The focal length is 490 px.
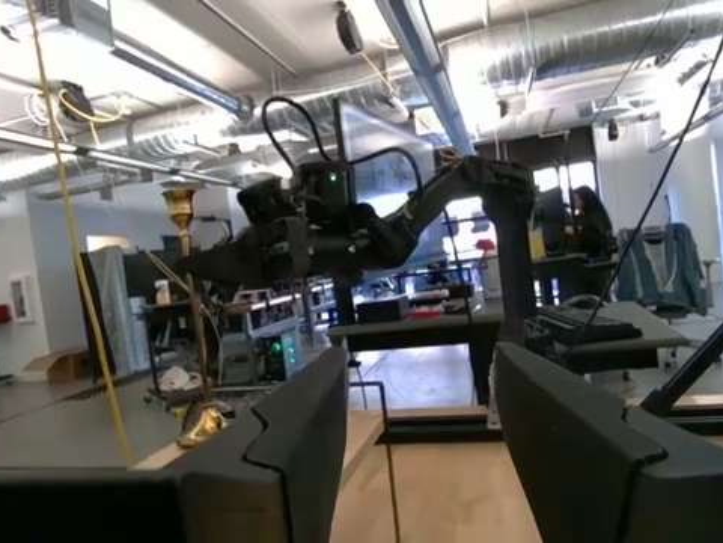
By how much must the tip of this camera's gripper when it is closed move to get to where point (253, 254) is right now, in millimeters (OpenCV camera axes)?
(-121, -38, 385)

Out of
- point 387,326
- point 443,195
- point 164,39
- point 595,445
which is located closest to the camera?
point 595,445

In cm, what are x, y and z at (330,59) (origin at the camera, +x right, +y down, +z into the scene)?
(-26.0, -180.1, 416.6)

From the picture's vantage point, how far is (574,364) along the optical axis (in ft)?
3.352

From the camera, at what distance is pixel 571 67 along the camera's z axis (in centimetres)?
393.6

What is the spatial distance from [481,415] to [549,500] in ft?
2.604

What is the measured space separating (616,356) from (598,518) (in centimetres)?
107.5

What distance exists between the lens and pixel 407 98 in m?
4.322

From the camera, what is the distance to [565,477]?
74mm

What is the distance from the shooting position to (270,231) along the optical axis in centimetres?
50.4

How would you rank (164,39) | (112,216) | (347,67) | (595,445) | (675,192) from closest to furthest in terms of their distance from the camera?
(595,445) < (164,39) < (347,67) < (675,192) < (112,216)

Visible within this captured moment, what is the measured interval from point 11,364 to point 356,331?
20.081 ft

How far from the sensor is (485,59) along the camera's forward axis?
382.4 centimetres

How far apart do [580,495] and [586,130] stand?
576.3cm

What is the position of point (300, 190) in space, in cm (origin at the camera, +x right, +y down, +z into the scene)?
(-7.1, -9.4, 57.1)

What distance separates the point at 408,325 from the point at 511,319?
1.394 feet

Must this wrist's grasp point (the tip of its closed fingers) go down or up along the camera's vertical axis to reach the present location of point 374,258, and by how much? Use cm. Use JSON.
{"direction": "up", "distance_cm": 3.6}

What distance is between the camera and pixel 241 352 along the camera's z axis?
16.030 ft

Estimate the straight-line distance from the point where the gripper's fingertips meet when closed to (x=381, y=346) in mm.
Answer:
1083

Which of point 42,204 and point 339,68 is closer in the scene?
point 339,68

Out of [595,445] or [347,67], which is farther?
[347,67]

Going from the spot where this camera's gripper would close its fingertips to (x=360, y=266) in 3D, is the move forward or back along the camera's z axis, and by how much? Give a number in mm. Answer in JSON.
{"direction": "forward", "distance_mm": 487}

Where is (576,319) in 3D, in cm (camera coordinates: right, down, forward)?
(49.9, 11.0, 111.8)

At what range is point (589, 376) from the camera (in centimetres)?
104.3

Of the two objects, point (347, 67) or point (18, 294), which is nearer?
point (347, 67)

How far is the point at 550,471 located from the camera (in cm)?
7.9

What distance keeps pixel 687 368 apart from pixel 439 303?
0.750 metres
